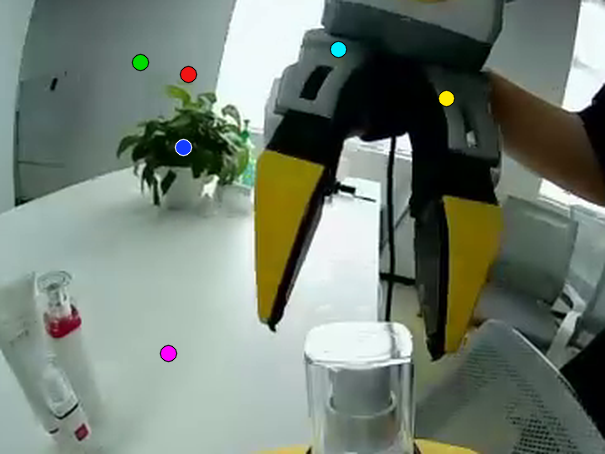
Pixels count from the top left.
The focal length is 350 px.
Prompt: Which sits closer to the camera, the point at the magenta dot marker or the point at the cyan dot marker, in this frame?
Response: point at the cyan dot marker

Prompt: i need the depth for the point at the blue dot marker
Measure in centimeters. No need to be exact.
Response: 93

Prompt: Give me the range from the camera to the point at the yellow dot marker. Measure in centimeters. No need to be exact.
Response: 13

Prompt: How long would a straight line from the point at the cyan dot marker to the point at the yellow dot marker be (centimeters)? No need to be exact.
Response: 5

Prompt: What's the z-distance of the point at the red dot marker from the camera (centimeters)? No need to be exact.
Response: 238

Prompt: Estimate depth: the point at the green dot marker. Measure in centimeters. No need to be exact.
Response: 240

